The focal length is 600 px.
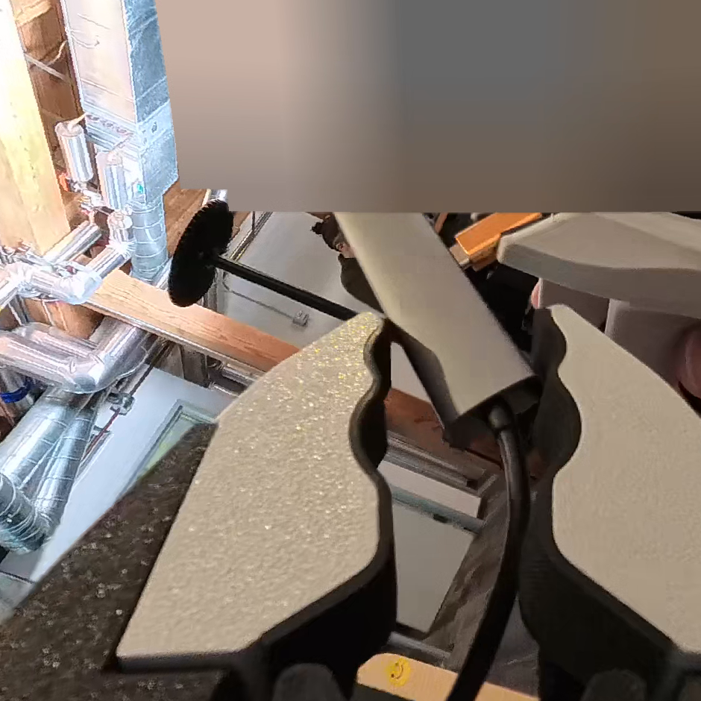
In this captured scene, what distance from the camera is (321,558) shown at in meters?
0.074

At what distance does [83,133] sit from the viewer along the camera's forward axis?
3.032 m

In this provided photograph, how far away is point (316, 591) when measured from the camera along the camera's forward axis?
0.229ft

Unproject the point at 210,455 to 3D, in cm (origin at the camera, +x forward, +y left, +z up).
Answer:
(9.2, 1.9, -1.5)

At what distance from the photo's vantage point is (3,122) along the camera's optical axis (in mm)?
2708

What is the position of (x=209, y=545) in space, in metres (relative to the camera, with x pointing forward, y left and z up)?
(0.078, 0.016, -0.024)

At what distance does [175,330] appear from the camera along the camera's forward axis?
11.261ft

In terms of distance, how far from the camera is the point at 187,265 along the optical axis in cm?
221.5

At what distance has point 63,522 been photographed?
405.9 cm

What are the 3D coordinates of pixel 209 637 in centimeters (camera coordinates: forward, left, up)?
(6.7, 1.4, -3.0)

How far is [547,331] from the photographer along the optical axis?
115 mm

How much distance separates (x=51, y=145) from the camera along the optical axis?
3504mm
